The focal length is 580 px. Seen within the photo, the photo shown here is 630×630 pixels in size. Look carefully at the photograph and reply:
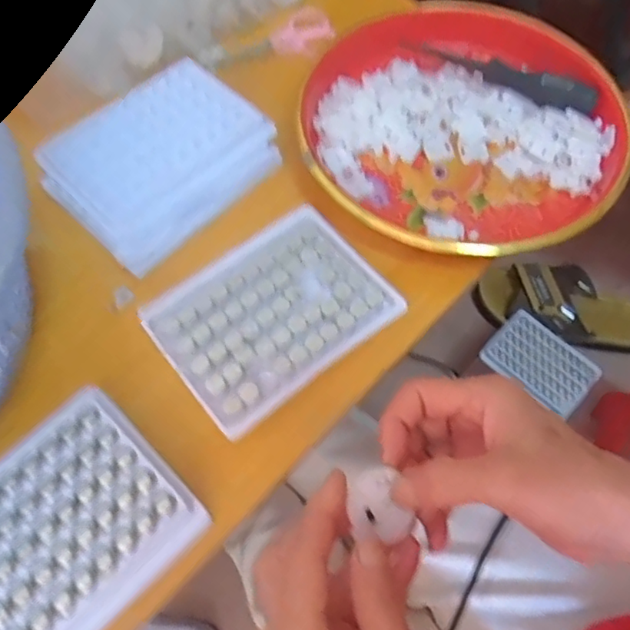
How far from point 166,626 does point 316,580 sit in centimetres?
56.9

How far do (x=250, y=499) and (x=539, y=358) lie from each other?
0.561m

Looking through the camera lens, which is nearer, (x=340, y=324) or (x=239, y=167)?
(x=340, y=324)

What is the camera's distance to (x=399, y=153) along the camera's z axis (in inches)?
15.74

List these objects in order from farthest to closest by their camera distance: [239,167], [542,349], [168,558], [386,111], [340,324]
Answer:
[542,349]
[386,111]
[239,167]
[340,324]
[168,558]

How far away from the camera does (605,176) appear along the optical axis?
0.383m

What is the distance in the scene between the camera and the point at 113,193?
13.76 inches

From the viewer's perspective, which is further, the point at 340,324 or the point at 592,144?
the point at 592,144

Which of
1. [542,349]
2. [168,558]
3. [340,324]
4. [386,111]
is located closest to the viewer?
[168,558]

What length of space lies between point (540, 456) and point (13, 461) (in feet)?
0.820

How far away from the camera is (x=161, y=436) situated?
1.048ft

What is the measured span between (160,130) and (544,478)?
0.990 feet

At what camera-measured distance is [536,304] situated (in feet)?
2.784

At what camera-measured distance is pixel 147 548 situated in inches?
10.63

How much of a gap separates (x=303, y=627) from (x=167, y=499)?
9.6cm

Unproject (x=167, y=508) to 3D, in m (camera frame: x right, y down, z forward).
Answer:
(-0.070, 0.092, 0.276)

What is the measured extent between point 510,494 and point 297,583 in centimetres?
9.6

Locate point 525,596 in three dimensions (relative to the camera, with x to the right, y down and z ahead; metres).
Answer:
(0.140, 0.187, 0.382)

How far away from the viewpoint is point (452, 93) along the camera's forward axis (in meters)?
0.414

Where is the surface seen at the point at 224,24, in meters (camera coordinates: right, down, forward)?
(-0.070, -0.225, 0.446)

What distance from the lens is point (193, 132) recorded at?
1.221 ft

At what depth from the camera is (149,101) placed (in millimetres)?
386

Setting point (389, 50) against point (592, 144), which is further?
point (389, 50)
